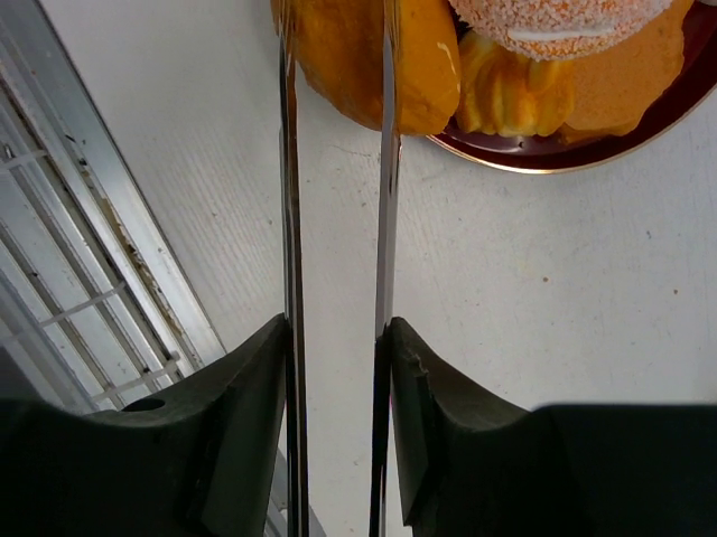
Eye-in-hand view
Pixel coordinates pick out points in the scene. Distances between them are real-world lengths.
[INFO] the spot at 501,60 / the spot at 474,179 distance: 3.3 in
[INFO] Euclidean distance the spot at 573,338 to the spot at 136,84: 14.8 in
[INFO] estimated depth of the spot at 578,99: 10.4 in
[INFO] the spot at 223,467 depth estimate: 2.8 in
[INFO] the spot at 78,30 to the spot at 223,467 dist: 11.5 in
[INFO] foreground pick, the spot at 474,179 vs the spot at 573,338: the spot at 474,179
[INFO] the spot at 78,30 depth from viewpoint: 10.1 in
